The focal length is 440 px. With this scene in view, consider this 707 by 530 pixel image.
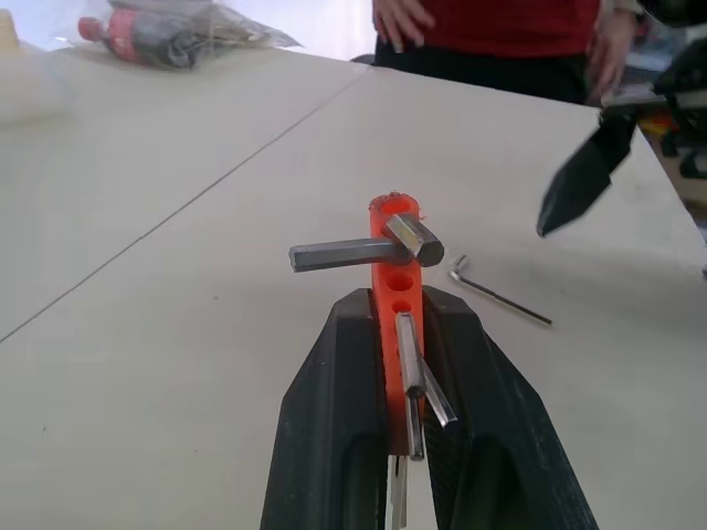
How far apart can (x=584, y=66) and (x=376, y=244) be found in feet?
3.01

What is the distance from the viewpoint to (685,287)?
0.949 ft

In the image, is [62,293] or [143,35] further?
[143,35]

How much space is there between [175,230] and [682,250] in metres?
0.37

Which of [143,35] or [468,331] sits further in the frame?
[143,35]

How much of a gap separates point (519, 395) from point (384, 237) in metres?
0.04

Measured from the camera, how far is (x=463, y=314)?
8.0cm

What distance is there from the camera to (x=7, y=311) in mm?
219

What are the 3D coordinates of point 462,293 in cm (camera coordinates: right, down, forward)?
(6.4, 1.7, 26.1)

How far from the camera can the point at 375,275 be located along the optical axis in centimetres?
8.7

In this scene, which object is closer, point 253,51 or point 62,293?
point 62,293

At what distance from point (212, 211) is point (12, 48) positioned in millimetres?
253

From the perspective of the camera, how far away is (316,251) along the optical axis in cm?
7.9

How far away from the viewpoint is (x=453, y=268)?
27.7 cm

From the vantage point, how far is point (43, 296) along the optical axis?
0.754 ft

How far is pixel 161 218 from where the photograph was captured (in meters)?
0.29

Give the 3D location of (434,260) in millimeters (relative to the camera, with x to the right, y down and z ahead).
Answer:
(14, -1, 77)
